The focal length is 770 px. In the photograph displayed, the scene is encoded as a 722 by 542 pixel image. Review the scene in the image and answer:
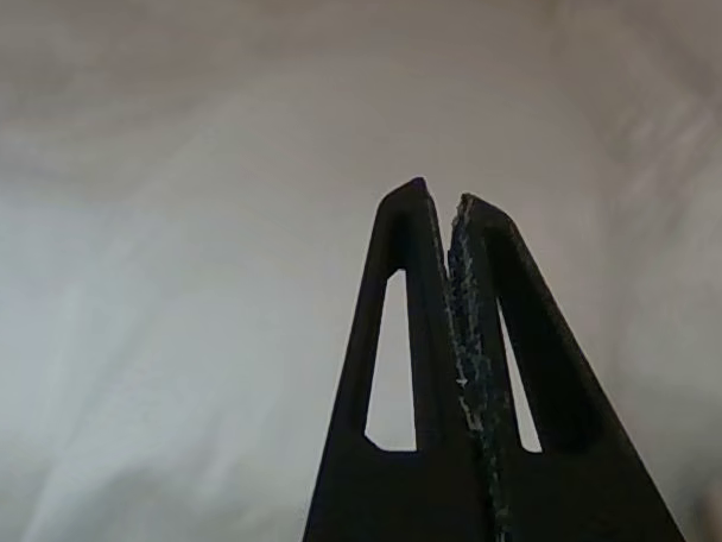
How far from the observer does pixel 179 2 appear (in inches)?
43.72

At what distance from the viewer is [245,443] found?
18.83 inches

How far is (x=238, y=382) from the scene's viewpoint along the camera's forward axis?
0.488 m

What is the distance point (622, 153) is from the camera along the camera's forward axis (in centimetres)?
84.0

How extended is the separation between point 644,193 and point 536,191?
0.213 meters

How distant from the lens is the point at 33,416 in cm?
54.9

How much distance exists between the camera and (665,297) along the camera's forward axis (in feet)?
2.091

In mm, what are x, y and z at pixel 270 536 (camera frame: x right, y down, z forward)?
(-57, 167, 489)

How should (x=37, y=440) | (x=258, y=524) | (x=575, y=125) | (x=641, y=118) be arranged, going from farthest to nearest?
(x=641, y=118)
(x=575, y=125)
(x=37, y=440)
(x=258, y=524)

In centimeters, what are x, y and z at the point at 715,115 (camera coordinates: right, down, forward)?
(36.0, -15.8, 76.0)

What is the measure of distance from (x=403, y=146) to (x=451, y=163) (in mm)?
43

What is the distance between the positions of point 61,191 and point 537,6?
0.863m

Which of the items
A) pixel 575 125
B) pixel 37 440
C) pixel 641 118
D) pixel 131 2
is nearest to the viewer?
pixel 37 440

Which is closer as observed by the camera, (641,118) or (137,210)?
(137,210)

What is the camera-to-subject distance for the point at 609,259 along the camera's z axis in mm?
573

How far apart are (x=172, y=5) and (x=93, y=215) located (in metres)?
0.605

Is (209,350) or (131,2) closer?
(209,350)

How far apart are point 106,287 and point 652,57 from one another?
0.750m

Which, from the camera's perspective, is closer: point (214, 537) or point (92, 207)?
point (214, 537)

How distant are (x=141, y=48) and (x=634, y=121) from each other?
0.598 m

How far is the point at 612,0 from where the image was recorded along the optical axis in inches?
47.89

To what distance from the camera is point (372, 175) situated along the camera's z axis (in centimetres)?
59.0

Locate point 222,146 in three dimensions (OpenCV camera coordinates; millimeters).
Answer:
(-113, -101, 626)
